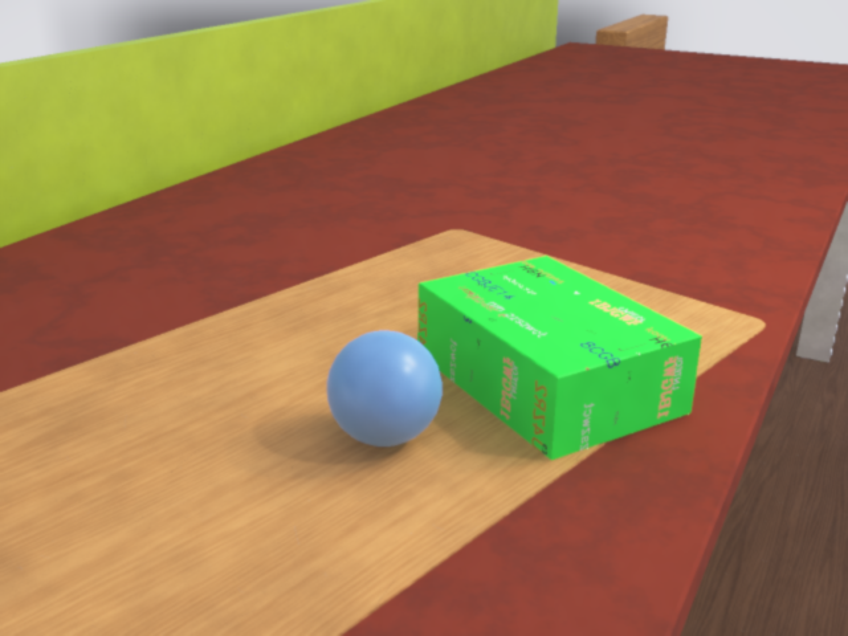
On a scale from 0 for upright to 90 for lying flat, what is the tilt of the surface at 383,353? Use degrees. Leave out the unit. 65
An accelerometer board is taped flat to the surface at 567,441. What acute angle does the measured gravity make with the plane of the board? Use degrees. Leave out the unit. 0
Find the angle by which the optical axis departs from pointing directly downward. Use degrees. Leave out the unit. 65
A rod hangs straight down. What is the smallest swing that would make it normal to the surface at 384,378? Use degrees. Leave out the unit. 51
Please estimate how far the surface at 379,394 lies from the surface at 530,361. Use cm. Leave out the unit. 8.9
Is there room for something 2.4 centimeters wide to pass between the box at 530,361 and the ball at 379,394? Yes
